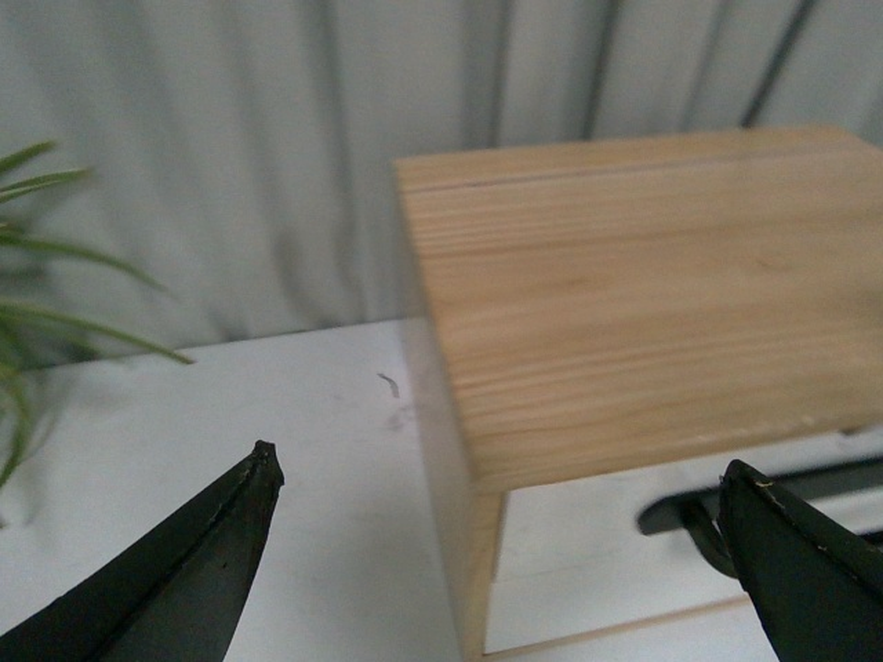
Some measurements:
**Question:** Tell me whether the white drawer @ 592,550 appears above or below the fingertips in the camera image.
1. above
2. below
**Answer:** 2

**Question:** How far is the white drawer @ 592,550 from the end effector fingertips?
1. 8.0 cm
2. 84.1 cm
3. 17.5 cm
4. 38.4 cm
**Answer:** 3

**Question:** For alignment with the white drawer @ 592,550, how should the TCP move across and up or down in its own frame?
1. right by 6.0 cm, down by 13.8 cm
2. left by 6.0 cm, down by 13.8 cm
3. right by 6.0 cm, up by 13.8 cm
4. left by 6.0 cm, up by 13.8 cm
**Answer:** 1

